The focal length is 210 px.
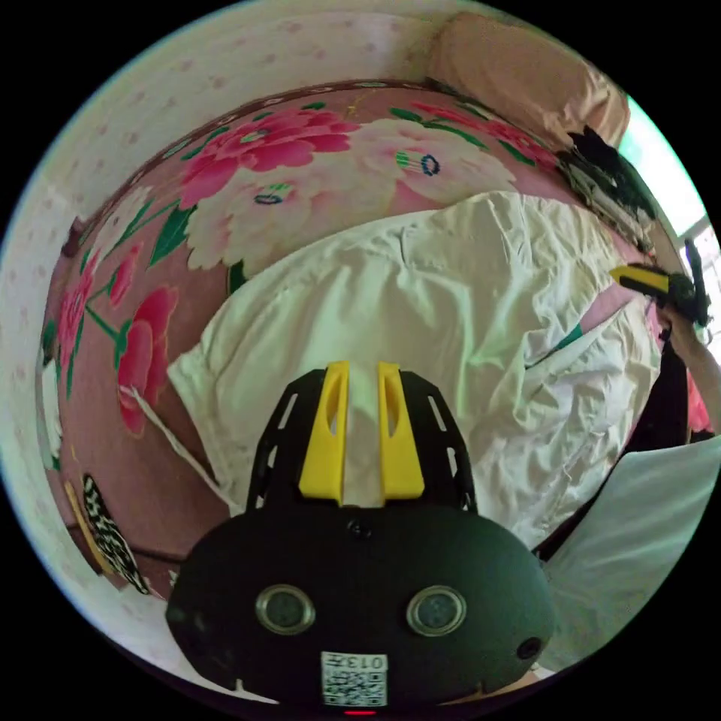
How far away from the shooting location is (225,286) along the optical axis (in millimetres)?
244

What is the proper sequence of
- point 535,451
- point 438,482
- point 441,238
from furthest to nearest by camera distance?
point 441,238 → point 535,451 → point 438,482

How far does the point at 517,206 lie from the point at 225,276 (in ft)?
1.636

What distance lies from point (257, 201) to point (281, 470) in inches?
16.25

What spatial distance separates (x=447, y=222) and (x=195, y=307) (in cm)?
38.4

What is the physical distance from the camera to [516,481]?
185 millimetres

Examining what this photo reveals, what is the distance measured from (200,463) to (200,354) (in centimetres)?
13.3

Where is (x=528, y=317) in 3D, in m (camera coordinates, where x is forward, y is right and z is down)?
(0.213, 0.208, -0.062)

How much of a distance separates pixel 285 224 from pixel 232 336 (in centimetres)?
18.6

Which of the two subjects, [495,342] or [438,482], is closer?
[438,482]

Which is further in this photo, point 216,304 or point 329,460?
point 216,304

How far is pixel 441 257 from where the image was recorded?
0.240m

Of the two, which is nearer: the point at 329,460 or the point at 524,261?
the point at 329,460

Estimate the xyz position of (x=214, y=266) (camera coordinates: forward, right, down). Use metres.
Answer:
(0.251, -0.221, -0.149)

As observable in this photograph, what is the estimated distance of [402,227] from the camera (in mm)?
244

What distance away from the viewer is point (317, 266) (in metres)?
0.226

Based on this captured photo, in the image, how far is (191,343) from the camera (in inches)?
9.01

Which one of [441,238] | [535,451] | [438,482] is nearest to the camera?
[438,482]

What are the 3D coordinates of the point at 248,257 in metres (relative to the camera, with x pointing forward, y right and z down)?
(0.252, -0.162, -0.155)

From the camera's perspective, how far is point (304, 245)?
25.3 cm

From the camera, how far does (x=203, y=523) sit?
184mm

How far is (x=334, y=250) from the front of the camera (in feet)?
0.755

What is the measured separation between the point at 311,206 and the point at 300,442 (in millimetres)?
343
